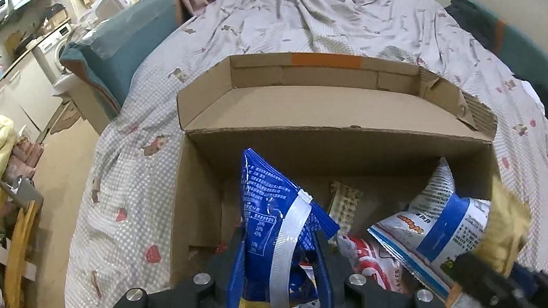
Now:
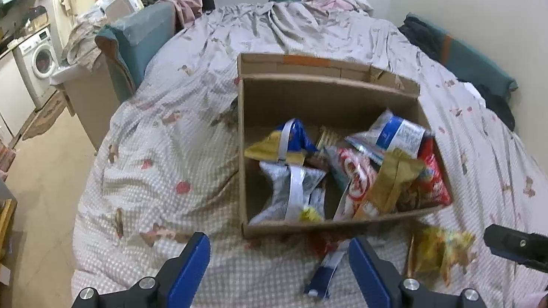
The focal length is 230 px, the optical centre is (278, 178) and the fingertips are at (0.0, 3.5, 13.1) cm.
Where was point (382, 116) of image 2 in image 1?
[433, 184]
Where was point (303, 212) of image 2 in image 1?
out of view
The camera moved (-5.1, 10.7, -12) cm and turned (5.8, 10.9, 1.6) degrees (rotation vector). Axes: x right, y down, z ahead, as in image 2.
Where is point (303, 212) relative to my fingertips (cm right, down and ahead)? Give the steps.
In image 1: out of view, so can't triangulate
Depth by eye ≈ 25.6 cm
Right of the camera = (x - centre x) · depth / focal length = (303 - 278) · 25.6 / 230 = 2.8 cm
Down from the camera = (y - centre y) · depth / focal length = (212 - 178) · 25.6 / 230 = 3.8 cm
From the fingertips = (right, down, depth) - fingertips = (2.8, 3.8, 25.6) - (0.0, 3.5, 13.1) = (2.8, 0.3, 12.5) cm
Between the fingers? no
